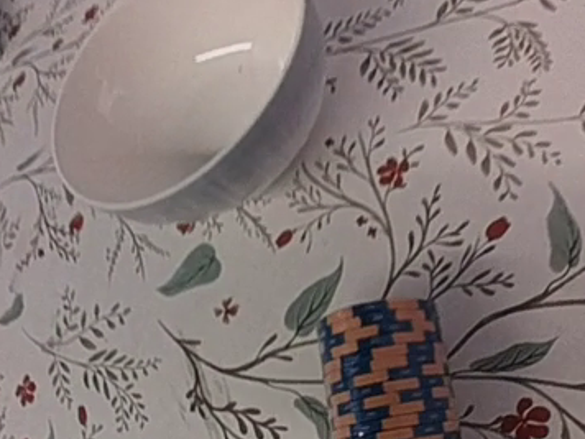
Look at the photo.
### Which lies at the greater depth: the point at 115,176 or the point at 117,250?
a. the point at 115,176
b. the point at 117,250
b.

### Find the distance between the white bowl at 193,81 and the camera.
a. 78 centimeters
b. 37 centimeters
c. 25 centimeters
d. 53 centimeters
c.

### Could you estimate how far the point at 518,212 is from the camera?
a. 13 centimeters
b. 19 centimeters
b.

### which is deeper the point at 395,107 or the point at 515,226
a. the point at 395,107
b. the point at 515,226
a.

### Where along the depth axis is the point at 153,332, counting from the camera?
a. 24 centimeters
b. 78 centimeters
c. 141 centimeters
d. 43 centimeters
a.

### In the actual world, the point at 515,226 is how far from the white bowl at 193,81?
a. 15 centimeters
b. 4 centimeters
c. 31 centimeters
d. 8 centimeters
a.

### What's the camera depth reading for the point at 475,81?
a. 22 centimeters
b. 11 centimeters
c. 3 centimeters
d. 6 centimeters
a.

